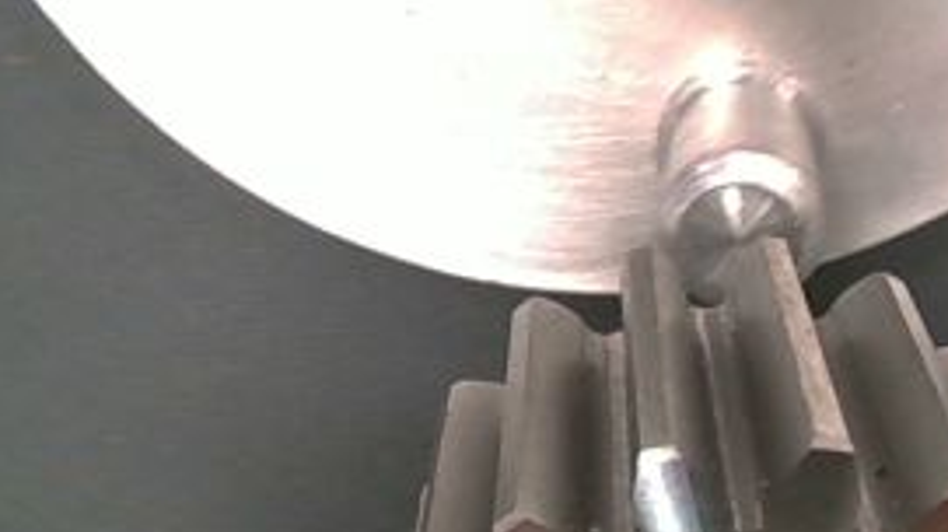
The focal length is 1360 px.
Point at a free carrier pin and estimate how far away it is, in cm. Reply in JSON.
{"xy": [729, 159], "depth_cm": 12.4}
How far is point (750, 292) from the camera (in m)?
0.090
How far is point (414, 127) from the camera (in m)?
0.146
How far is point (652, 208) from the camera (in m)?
0.147
